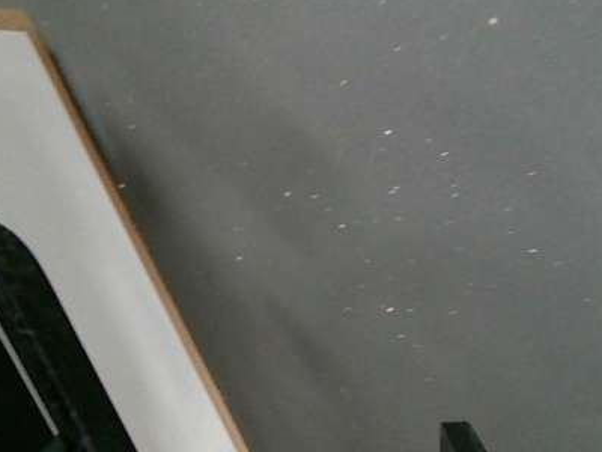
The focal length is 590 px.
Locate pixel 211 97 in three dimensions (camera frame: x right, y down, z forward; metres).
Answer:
(-0.041, -0.059, 0.268)

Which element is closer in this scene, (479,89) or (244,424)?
(479,89)

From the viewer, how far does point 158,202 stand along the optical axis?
29.0cm

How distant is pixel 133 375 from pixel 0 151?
107 millimetres

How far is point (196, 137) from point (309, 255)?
0.251 ft

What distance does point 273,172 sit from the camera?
27.0 centimetres

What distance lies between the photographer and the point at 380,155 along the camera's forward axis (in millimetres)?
255

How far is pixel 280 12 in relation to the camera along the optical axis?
0.820 feet

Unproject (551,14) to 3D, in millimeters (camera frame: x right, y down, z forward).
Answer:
(96, -81, 222)

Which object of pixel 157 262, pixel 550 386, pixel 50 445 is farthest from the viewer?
pixel 157 262

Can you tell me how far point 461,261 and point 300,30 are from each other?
0.400 ft

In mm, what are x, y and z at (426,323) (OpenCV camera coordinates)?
(59, 45, 270)

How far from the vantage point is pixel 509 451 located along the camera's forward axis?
0.277m

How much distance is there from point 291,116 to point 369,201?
2.01 inches

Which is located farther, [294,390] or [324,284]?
[294,390]

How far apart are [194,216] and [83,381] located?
16.0 cm

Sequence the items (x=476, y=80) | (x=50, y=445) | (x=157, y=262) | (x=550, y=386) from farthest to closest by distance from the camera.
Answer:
(x=157, y=262) → (x=550, y=386) → (x=476, y=80) → (x=50, y=445)

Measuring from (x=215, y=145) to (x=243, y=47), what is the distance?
0.046 metres

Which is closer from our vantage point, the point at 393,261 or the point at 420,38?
the point at 420,38

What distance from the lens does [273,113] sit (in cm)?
26.3

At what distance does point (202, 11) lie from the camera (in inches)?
10.17

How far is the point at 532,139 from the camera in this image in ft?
0.775

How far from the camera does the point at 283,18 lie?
0.250 meters
